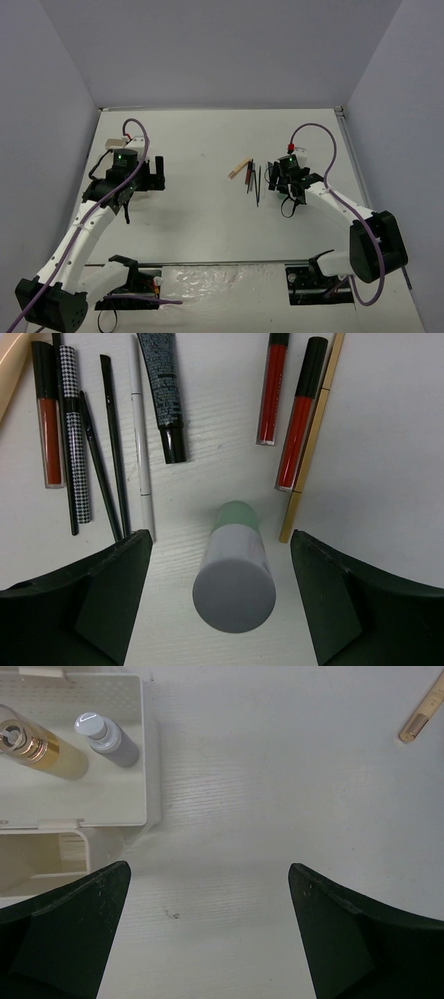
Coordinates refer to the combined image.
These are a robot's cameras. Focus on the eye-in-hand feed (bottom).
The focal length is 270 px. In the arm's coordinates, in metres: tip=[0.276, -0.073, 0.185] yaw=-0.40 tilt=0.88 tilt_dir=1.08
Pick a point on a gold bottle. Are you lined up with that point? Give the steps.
Gold bottle: at (38, 749)
Spot straight below the gripper: (198, 850)
Error right in the picture ≈ -0.127 m
Error up in the picture ≈ 0.083 m
Picture right, in the arm's axes = (cos(yaw), sin(yaw)) = (cos(-0.40), sin(-0.40)) = (0.921, -0.389)
Picture up, in the arm's axes = (-sin(yaw), cos(yaw)) = (0.389, 0.921)
Move = error right * picture right + error up * picture up = -0.127 * (0.921, -0.389) + 0.083 * (0.389, 0.921) = (-0.085, 0.126) m
Goal = tip + move = (0.276, -0.073) + (-0.085, 0.126) = (0.191, 0.053) m
Distance to move = sqrt((-0.085)^2 + 0.126^2) = 0.152 m
Lined up (within 0.02 m)? 0.152 >= 0.02, so no
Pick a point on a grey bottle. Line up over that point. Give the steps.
Grey bottle: at (111, 739)
Spot straight below the gripper: (198, 850)
Error right in the picture ≈ -0.074 m
Error up in the picture ≈ 0.096 m
Picture right, in the arm's axes = (cos(yaw), sin(yaw)) = (cos(-0.40), sin(-0.40)) = (0.921, -0.389)
Picture up, in the arm's axes = (-sin(yaw), cos(yaw)) = (0.389, 0.921)
Move = error right * picture right + error up * picture up = -0.074 * (0.921, -0.389) + 0.096 * (0.389, 0.921) = (-0.031, 0.117) m
Goal = tip + move = (0.276, -0.073) + (-0.031, 0.117) = (0.245, 0.044) m
Distance to move = sqrt((-0.031)^2 + 0.117^2) = 0.121 m
Lined up to begin with (within 0.02 m)? 0.121 >= 0.02, so no
